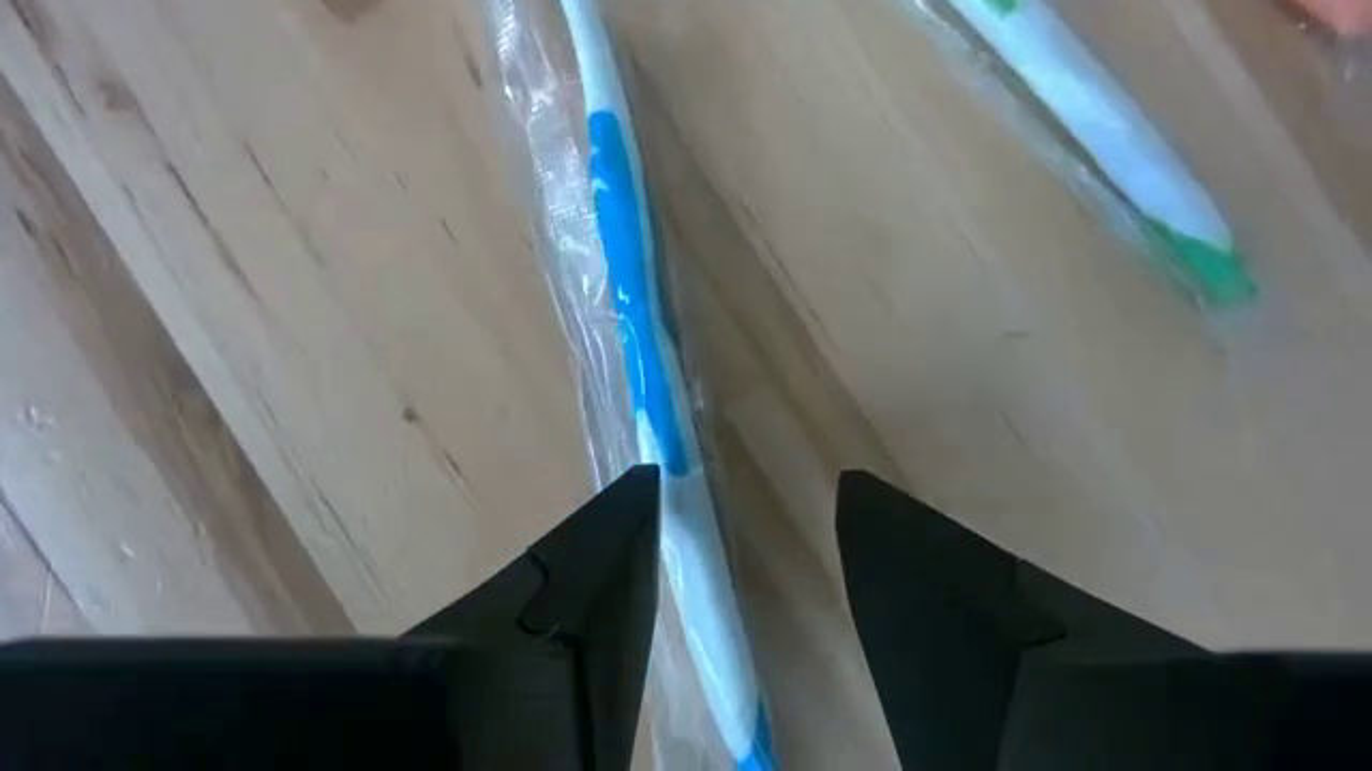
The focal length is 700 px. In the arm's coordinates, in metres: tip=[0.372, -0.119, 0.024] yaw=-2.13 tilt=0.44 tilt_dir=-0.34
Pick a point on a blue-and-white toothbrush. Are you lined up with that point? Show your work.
Blue-and-white toothbrush: at (659, 397)
Spot straight below the gripper: (755, 506)
Gap right in the image ≈ -0.015 m
Gap up in the image ≈ 0.019 m
Image right, in the arm's axes = (cos(yaw), sin(yaw)) = (cos(-2.13), sin(-2.13)) = (-0.531, -0.848)
Image up, in the arm's axes = (-sin(yaw), cos(yaw)) = (0.848, -0.531)
Move = gap right × image right + gap up × image up = -0.015 × (-0.531, -0.848) + 0.019 × (0.848, -0.531) = (0.024, 0.003) m
Target = tip + move = (0.372, -0.119) + (0.024, 0.003) = (0.396, -0.116) m
Length of the move = √(0.024² + 0.003²) = 0.024 m
Lined up (within 0.02 m)? 0.024 ≥ 0.02, so no
